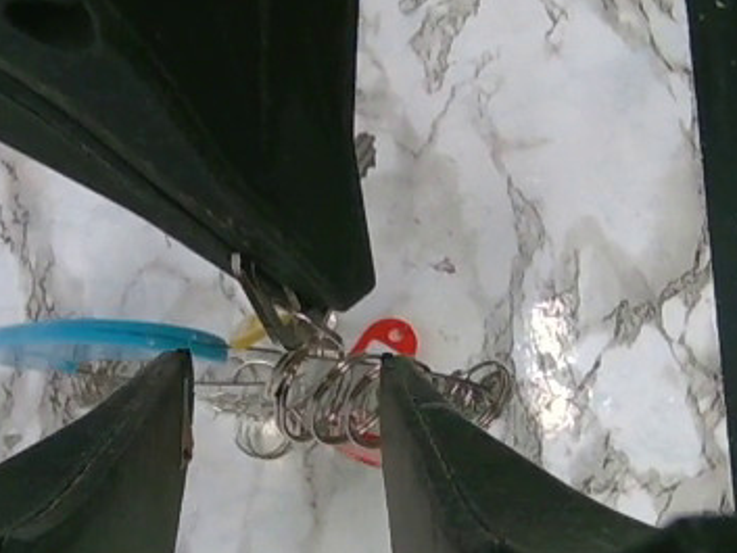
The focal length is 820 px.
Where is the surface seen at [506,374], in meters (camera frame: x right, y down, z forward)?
(0.052, 0.038, 0.318)

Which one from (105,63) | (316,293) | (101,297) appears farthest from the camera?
(101,297)

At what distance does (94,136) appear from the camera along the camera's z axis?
0.337ft

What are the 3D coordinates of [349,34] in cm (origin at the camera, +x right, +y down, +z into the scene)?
(-0.3, -3.8, 13.0)

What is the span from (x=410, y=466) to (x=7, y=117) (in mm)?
66

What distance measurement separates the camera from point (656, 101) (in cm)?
36.2

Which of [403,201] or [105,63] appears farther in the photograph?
[403,201]

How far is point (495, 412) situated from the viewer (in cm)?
30.1

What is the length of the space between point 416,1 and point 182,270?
0.163 m

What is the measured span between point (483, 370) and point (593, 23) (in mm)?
168

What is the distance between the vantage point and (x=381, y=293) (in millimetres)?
331

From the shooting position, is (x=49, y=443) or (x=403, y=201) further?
(x=403, y=201)

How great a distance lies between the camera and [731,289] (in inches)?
13.41

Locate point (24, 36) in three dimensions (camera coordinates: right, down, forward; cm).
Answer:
(-3.5, -2.5, 8.2)

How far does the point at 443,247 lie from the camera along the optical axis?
338 mm

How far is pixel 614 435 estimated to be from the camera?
1.043 feet

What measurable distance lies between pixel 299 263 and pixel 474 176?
230mm

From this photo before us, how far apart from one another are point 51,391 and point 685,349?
9.85 inches

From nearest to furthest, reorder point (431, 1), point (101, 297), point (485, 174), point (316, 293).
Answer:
point (316, 293) → point (101, 297) → point (485, 174) → point (431, 1)

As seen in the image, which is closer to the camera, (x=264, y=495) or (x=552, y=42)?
(x=264, y=495)

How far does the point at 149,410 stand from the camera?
11.1cm

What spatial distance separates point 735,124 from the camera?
0.366m

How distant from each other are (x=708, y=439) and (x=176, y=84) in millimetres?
283
